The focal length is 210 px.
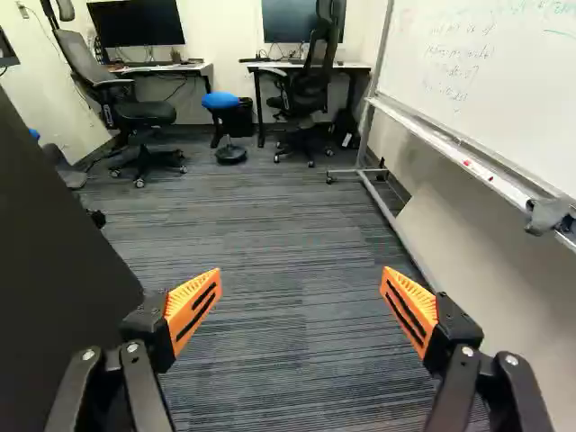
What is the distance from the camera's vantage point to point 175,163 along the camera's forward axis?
6.940ft

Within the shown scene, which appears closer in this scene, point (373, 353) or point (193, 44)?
point (373, 353)

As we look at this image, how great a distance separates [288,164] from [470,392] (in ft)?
7.297

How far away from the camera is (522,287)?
72.1 centimetres

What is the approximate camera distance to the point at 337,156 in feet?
7.728

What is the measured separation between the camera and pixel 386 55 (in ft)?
4.300

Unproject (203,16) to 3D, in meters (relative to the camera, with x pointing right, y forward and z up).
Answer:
(-0.927, 2.126, 2.110)

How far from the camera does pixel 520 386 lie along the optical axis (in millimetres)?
86

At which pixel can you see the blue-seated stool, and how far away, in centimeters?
(220, 101), 179.3 centimeters

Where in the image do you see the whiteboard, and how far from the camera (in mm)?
(477, 81), 732 mm

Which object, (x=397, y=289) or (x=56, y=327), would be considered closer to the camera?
(x=397, y=289)

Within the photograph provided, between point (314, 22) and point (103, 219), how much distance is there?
2525 millimetres

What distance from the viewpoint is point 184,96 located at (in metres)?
2.604

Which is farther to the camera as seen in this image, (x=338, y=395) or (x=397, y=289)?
(x=338, y=395)

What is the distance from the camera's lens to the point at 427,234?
1193 mm

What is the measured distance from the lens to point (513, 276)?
0.752 m

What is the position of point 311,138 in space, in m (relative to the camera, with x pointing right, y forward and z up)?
(0.202, 2.720, 1.110)

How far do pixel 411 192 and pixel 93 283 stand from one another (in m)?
1.849

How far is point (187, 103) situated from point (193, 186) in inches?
59.26
